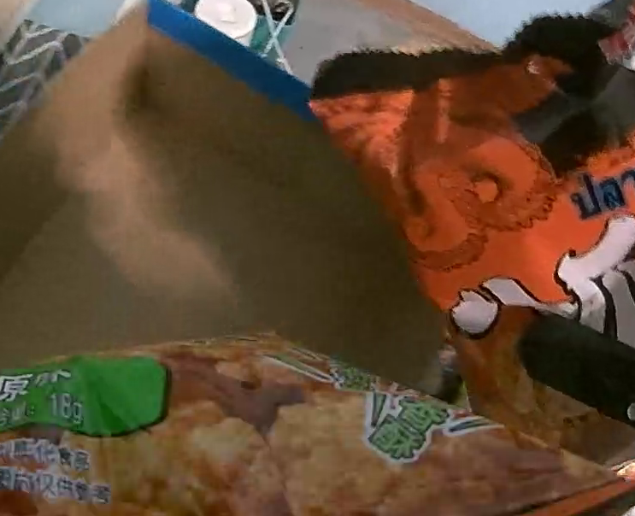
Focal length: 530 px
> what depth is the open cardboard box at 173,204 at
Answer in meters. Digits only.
0.324
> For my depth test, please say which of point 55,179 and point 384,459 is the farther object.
point 55,179
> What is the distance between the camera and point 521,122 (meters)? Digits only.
0.102
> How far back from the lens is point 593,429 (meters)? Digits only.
0.124
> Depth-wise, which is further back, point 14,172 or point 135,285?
point 135,285
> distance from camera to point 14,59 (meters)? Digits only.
0.309
